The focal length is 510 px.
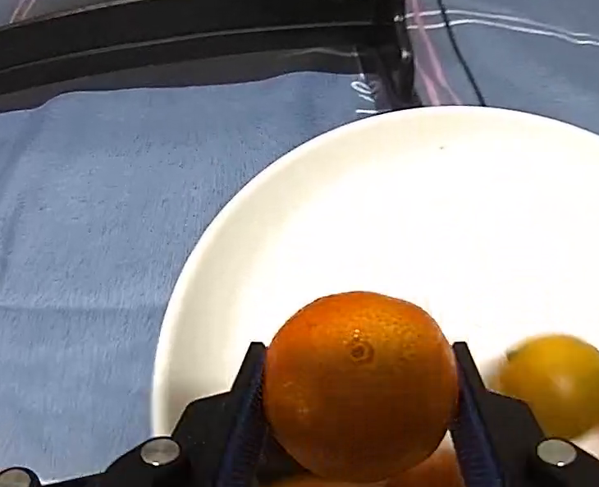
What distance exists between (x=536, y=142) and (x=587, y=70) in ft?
0.48

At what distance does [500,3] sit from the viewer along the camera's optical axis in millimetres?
351

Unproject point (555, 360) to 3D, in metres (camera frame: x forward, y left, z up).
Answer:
(0.136, -0.077, -0.036)

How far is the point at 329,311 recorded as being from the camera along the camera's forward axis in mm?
105

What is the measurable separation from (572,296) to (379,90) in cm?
15.8

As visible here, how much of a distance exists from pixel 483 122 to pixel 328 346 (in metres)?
0.16

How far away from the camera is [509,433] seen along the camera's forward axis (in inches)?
3.18

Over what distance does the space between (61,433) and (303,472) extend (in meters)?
0.11

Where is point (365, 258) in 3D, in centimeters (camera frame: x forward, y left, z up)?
(19.9, -2.6, -0.6)

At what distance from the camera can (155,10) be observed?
24.6 cm

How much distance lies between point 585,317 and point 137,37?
0.26m

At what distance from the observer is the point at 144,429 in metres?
0.17

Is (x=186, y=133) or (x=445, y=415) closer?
(x=445, y=415)

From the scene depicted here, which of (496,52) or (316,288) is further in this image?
(496,52)

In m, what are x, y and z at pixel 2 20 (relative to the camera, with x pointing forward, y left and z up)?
(0.357, 0.268, 0.191)

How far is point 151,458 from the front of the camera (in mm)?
78

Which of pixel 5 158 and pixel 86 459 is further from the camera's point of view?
pixel 5 158

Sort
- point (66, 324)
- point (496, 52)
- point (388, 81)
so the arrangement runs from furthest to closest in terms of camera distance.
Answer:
1. point (496, 52)
2. point (388, 81)
3. point (66, 324)

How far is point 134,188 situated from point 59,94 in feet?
0.34

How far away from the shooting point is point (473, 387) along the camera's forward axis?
96 mm

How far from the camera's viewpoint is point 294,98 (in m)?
0.28

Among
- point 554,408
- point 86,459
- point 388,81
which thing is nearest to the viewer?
point 554,408

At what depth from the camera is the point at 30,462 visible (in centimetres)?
15.8
